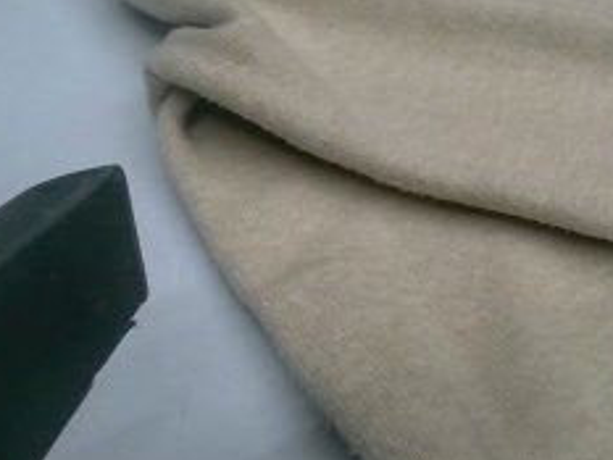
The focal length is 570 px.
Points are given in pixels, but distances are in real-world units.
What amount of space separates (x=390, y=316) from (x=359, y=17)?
5.00 inches

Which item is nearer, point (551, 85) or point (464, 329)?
point (464, 329)

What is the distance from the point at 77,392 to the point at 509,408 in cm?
8.3

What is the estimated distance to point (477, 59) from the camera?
0.196 meters

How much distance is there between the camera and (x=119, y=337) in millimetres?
81

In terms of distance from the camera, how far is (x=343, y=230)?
0.150 m

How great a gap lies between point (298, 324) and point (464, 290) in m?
0.041

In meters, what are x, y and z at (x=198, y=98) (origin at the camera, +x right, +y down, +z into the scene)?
(-0.033, -0.041, 0.184)

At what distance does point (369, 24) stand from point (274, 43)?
45mm

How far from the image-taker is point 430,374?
4.75 inches

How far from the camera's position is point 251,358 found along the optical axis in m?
0.130

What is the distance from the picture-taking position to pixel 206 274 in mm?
146

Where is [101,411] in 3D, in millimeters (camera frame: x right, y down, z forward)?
(-41, 37, 124)

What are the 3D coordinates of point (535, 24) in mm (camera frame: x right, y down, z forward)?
(83, -75, 196)

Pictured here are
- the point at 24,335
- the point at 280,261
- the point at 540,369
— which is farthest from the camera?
the point at 280,261

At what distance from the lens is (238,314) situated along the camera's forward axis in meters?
0.138

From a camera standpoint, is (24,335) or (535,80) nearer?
(24,335)

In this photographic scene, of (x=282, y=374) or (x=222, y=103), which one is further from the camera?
(x=222, y=103)

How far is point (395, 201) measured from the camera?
0.156 meters

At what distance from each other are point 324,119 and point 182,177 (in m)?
0.042

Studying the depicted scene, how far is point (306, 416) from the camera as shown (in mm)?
120

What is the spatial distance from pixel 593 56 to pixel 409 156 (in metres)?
0.088

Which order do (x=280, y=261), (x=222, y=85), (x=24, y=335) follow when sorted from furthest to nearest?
(x=222, y=85)
(x=280, y=261)
(x=24, y=335)
